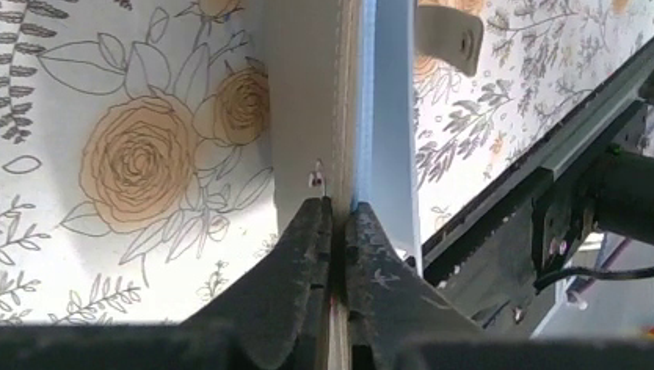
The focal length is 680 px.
Pixel x=386, y=246 lies at roughly 4.4 inches from the camera.
Pixel x=130, y=119 lies at roughly 7.6 inches from the camera.
Pixel x=287, y=242 lies at roughly 4.6 inches from the camera.
